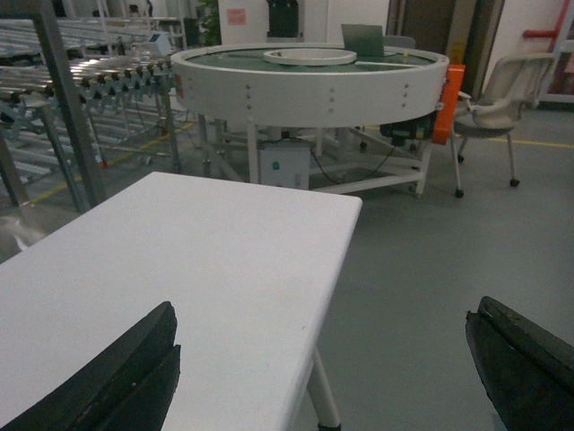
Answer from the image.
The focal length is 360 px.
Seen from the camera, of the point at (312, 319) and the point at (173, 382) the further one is the point at (312, 319).
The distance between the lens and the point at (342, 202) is 718 mm.
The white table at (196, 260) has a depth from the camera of 556 mm.
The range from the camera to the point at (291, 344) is 411 mm.
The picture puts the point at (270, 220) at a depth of 661 mm.
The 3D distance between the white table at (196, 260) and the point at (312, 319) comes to 213 mm.
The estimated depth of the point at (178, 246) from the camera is 589 mm.
